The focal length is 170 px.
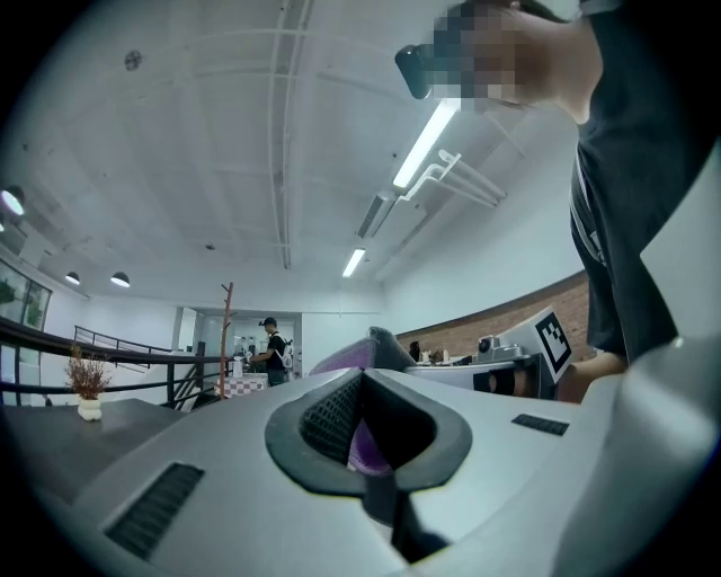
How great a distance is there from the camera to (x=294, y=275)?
458.8 cm

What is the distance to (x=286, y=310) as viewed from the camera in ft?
13.989

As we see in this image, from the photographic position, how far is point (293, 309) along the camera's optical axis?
433.2 centimetres

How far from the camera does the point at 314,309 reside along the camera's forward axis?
4.555m

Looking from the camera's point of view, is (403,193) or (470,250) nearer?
(403,193)

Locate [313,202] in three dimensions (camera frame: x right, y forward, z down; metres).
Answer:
(-0.825, 2.796, -1.457)

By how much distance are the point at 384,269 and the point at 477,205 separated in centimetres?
284.2

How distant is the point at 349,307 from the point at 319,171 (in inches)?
140.70

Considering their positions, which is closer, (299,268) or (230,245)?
(230,245)

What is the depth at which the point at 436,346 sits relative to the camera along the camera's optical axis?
337.3 centimetres

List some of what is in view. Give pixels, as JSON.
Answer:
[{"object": "cloth", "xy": [345, 362]}]

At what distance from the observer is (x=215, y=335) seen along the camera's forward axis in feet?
13.848

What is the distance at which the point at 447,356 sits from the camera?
2535 millimetres

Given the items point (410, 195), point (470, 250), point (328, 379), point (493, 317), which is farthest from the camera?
point (470, 250)

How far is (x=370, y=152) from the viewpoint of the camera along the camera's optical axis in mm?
2023

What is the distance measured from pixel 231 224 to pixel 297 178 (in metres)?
2.032

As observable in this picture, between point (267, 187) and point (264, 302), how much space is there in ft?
9.295

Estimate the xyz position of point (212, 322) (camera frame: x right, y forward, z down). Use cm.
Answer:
(-463.0, 428.5, 120.9)
